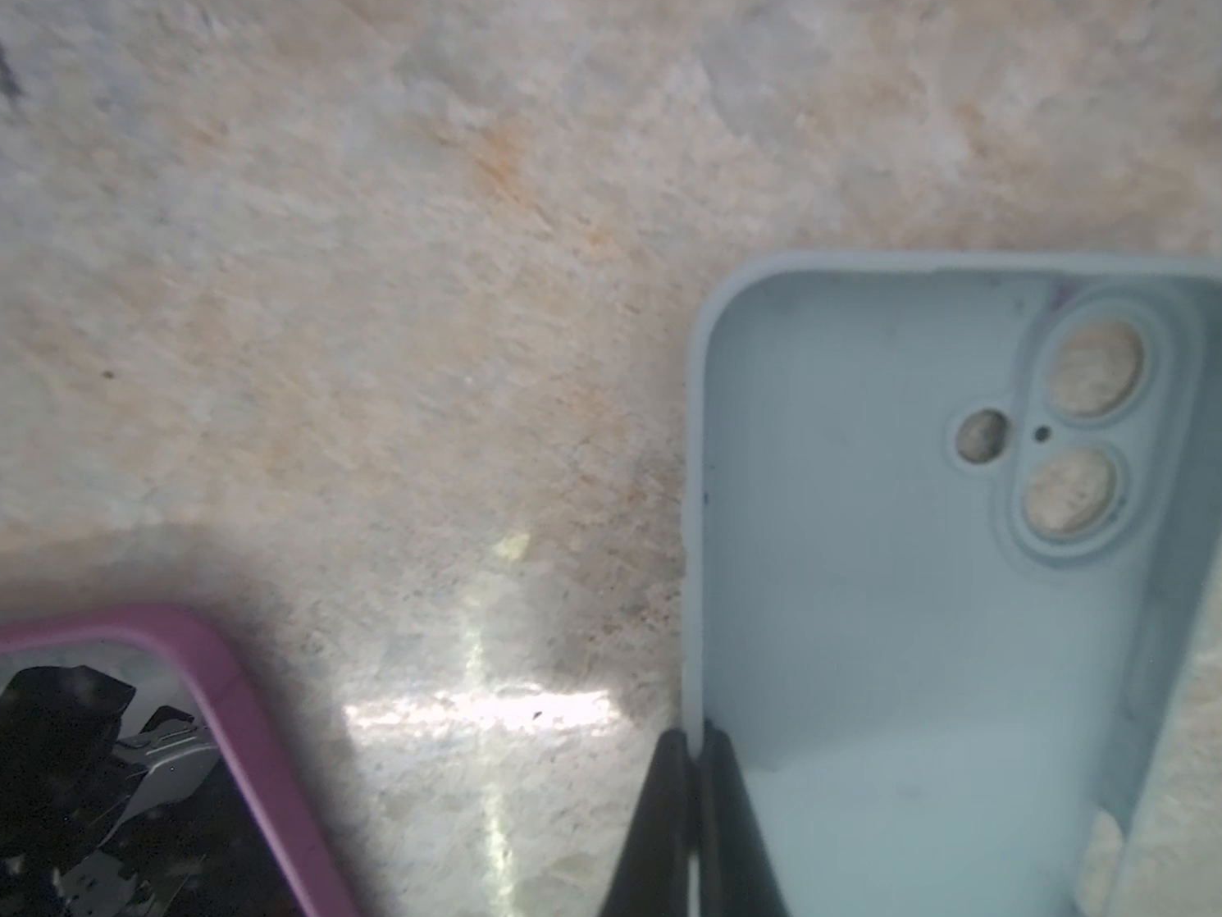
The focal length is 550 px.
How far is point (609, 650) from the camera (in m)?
0.09
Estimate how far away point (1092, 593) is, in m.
0.09
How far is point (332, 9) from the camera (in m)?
0.07
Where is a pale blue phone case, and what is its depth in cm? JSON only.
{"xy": [885, 552], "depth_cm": 8.7}
